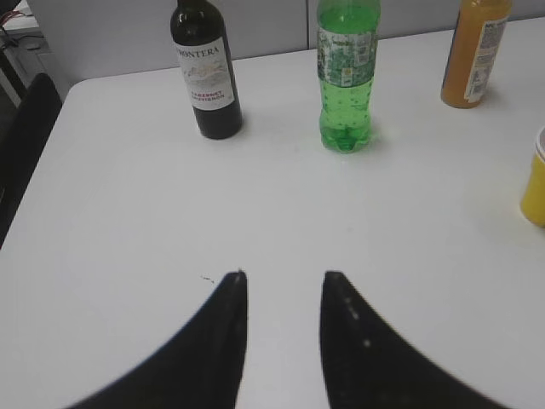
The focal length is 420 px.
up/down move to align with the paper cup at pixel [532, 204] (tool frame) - Down 3 inches.
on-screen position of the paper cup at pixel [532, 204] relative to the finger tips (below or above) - Above.
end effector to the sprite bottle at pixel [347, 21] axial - 13 inches.
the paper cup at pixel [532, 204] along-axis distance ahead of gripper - 11 inches.
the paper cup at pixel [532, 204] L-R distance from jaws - Right 10 inches.
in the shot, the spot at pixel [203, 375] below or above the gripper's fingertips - Below.
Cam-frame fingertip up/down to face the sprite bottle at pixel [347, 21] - Up.
